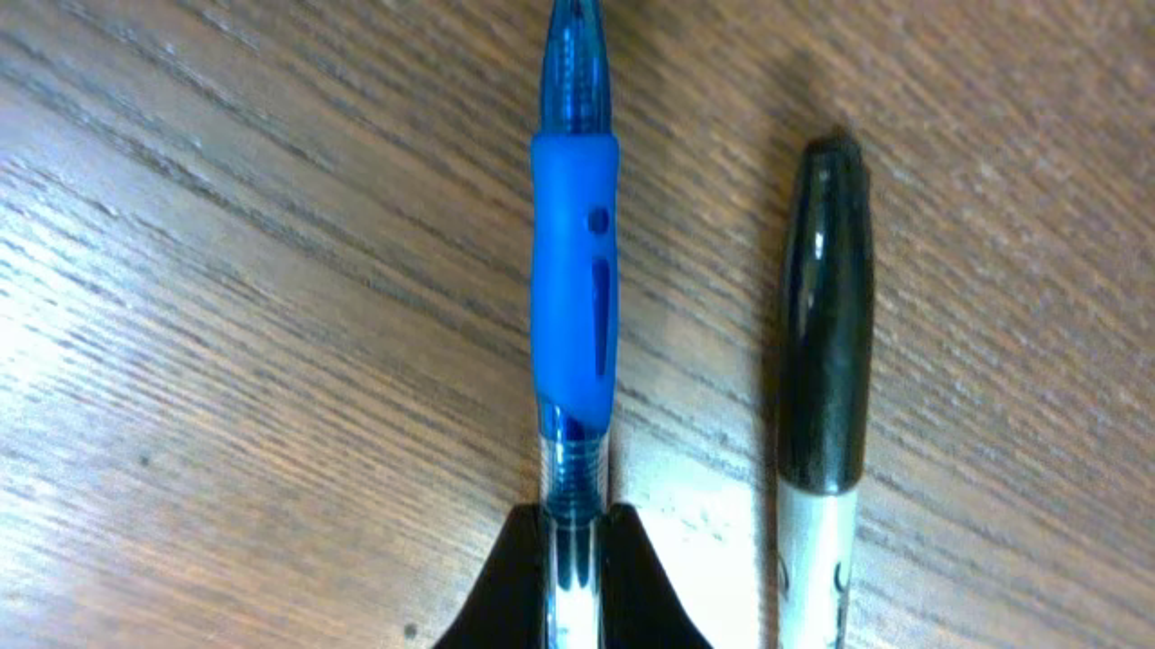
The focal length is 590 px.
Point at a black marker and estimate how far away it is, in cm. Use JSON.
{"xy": [827, 278], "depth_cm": 7.8}
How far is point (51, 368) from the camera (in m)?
0.085
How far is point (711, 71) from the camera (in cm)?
7.7
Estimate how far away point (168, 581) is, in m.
0.100
